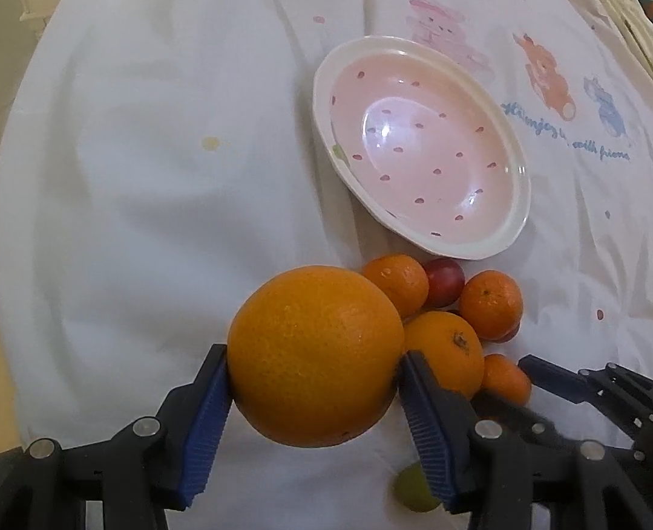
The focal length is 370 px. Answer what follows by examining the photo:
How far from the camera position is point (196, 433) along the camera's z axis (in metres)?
0.075

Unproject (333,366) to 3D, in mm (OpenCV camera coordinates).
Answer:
(2, 27, 96)

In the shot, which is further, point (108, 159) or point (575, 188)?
point (575, 188)

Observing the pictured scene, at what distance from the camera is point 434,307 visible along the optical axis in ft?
0.769

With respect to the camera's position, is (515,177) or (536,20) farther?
(536,20)

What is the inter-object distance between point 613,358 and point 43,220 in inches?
18.53

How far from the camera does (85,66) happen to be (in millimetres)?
183

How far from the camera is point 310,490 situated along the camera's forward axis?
0.559 feet

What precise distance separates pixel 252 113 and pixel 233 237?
3.29 inches

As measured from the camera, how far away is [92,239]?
16.0cm

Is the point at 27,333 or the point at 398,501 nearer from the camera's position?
the point at 27,333

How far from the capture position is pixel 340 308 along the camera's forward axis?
10.2 centimetres

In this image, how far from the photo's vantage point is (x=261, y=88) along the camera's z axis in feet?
0.744

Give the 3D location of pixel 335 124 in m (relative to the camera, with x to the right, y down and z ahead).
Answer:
(0.007, -0.098, 0.247)

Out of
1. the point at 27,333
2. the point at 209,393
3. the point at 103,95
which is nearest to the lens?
the point at 209,393

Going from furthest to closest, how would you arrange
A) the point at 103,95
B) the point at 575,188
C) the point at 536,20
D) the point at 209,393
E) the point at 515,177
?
the point at 536,20 > the point at 575,188 > the point at 515,177 > the point at 103,95 > the point at 209,393

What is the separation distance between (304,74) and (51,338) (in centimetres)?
23.9

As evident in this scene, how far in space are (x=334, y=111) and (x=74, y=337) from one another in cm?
21.8

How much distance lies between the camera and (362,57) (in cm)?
26.5

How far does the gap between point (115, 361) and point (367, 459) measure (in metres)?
0.142

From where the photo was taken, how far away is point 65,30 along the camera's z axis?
0.627 ft

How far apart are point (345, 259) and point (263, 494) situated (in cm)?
14.2

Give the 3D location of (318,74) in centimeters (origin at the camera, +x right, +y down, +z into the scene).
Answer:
(-0.5, -13.3, 23.6)
